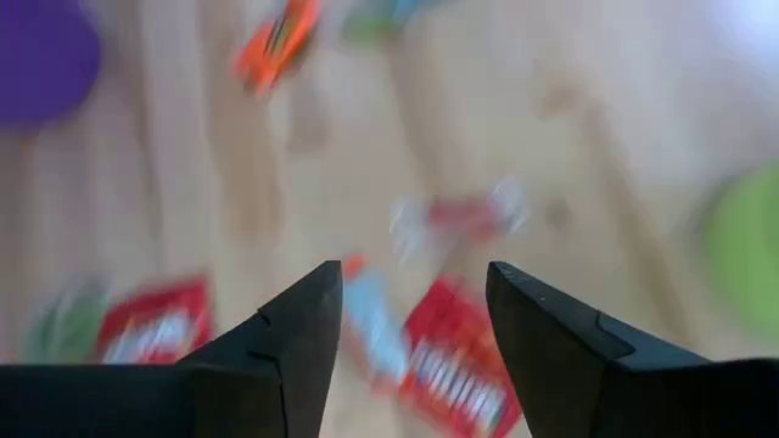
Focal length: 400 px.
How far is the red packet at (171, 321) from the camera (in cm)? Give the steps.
Actual size ≈ 7.2 cm
Edges: (99, 339), (211, 312)
Size in pixels = √((211 − 99)² + (339 − 312)²) = 115 px
Depth = focal length × actual size ÷ size in pixels = 400 × 7.2 ÷ 115 = 25.0 cm
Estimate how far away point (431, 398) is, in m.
0.23
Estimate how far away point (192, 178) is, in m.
0.28
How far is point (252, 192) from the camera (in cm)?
27.0
